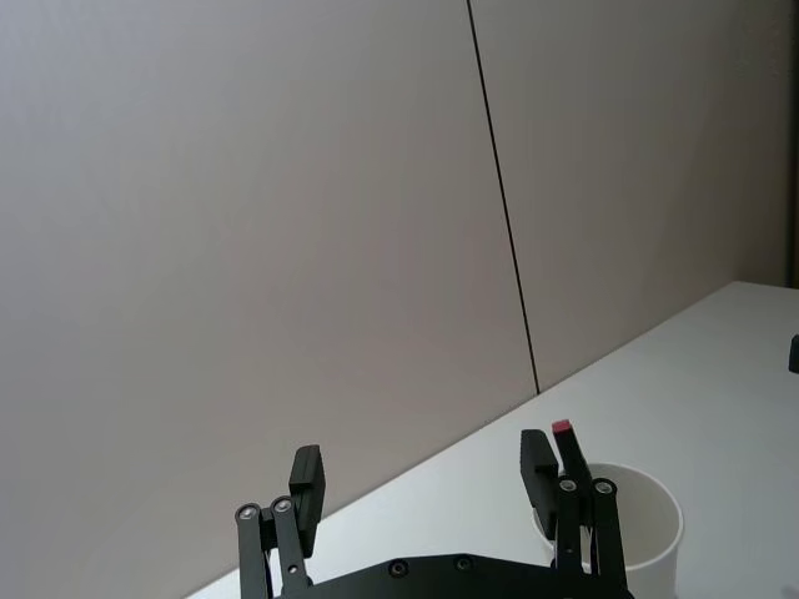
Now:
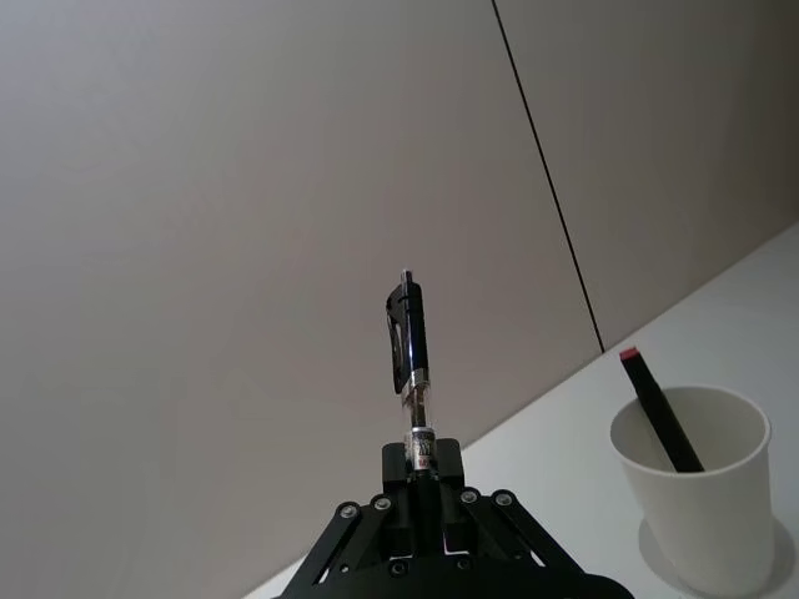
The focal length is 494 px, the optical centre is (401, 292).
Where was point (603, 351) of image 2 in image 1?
[538, 392]
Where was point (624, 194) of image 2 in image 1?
[577, 241]
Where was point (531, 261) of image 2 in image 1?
[479, 299]
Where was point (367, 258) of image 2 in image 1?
[312, 282]
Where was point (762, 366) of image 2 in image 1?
[682, 429]
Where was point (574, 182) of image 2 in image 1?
[531, 225]
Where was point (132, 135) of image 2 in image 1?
[64, 123]
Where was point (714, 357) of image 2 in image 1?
[640, 414]
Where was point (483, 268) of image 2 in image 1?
[431, 302]
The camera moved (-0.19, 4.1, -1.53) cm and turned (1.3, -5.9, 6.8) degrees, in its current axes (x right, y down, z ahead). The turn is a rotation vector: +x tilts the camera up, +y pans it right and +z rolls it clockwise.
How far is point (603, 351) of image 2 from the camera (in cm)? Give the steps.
Match in image 1: (538, 392)
Lens distortion: small
With the camera's turn undone = (538, 392) rotated by (-1.3, 5.9, -6.8) degrees = (607, 387)
Parallax in y = 387 − 351 = 36 px
Pixels from centre = 387 − 292 = 95 px
Depth = (focal length × move down − pixels from centre × move ahead) ÷ parallax = (494 × 4.1 − 95 × (-1.53)) ÷ 36 = (2025.4 − (-145.35)) ÷ 36 = 2170.75 ÷ 36 = 60.3 cm
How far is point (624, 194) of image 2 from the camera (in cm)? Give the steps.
Match in image 1: (577, 241)
Lens distortion: small
With the camera's turn undone = (577, 241) rotated by (-1.3, 5.9, -6.8) degrees = (629, 226)
Parallax in y = 226 − 194 = 32 px
Pixels from centre = 226 − 292 = -66 px
Depth = (focal length × move down − pixels from centre × move ahead) ÷ parallax = (494 × 4.1 − (-66) × (-1.53)) ÷ 32 = (2025.4 − 100.98) ÷ 32 = 1924.42 ÷ 32 = 60.1 cm
